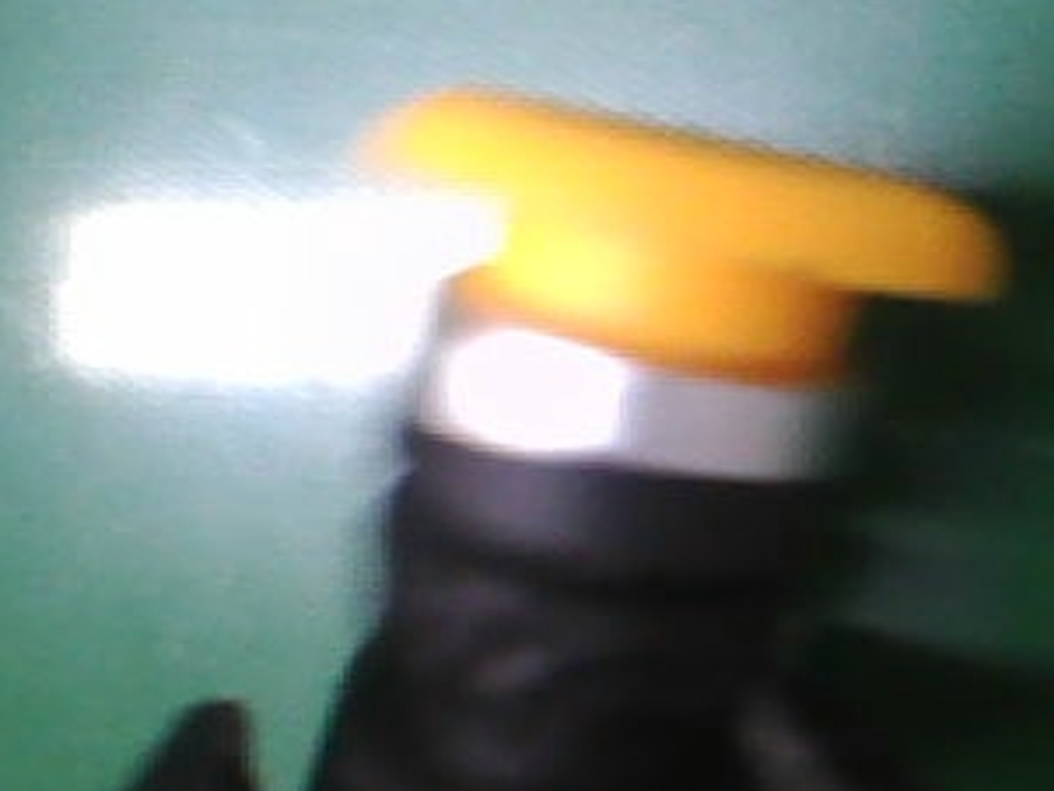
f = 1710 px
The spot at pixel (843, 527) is 0in above the table.
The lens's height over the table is 5in.
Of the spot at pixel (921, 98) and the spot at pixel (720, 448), the spot at pixel (921, 98) is lower.
